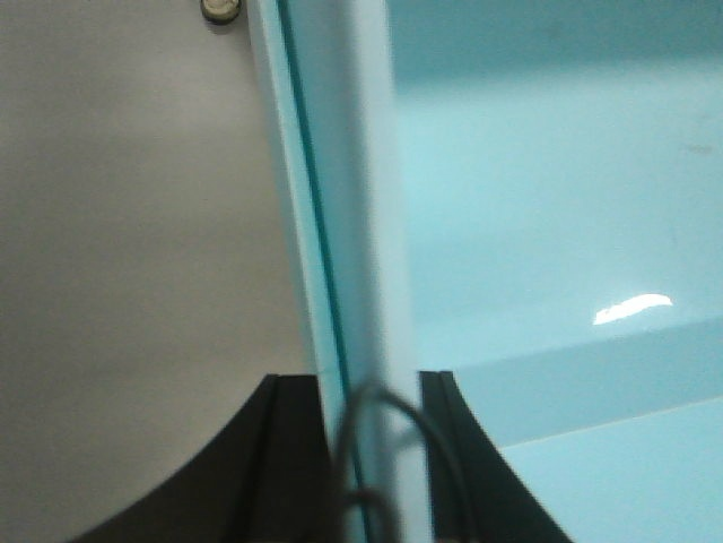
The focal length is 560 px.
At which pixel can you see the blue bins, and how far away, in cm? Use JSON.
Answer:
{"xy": [542, 226], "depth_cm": 20.2}

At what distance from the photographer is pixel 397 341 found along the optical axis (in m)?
0.078

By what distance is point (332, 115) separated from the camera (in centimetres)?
8.4

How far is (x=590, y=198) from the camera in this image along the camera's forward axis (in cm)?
20.7

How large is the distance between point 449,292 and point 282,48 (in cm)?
13.3

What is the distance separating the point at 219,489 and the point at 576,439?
190 millimetres

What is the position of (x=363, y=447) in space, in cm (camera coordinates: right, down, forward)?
(0.2, 3.1, 8.6)

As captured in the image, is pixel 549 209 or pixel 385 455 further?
pixel 549 209

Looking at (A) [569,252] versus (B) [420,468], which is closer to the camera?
(B) [420,468]

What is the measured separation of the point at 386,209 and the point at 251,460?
4.0 cm

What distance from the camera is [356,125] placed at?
0.075 meters

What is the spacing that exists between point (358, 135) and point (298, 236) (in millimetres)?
33

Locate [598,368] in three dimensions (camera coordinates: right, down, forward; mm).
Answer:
(96, 47, 216)

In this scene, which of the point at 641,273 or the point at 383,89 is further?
the point at 641,273

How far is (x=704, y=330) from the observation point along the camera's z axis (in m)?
0.225

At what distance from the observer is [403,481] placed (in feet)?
0.267

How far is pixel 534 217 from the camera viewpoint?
7.92 inches

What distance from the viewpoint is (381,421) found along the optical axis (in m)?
0.084
